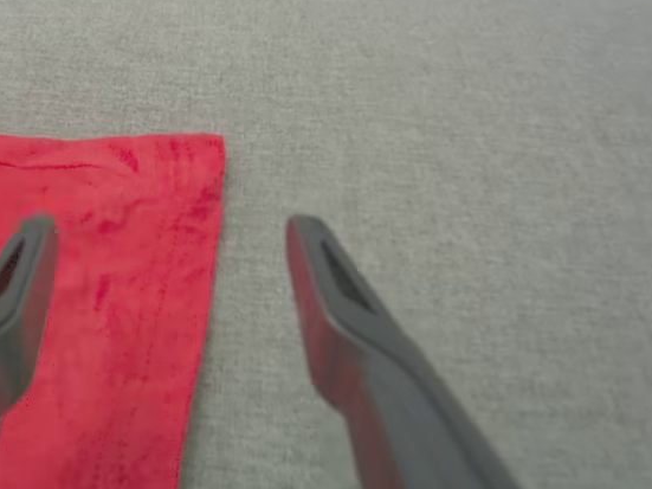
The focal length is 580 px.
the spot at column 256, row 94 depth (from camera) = 21.8 cm
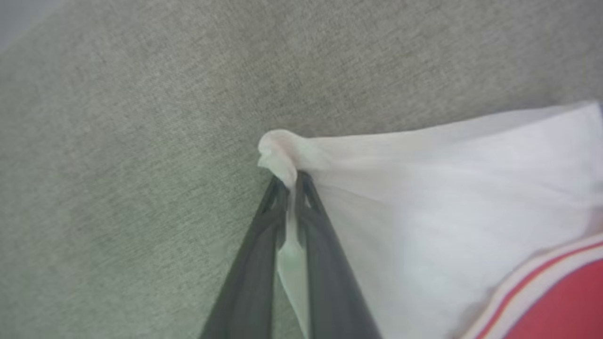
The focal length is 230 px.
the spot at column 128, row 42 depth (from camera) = 7.0 cm
